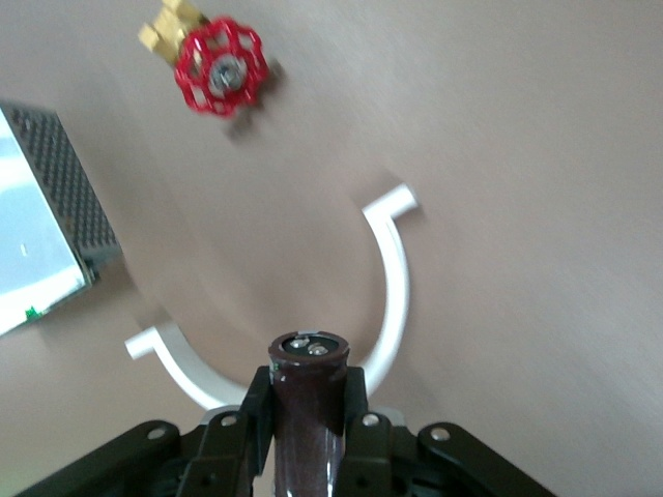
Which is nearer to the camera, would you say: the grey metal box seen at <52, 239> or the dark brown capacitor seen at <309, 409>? The dark brown capacitor
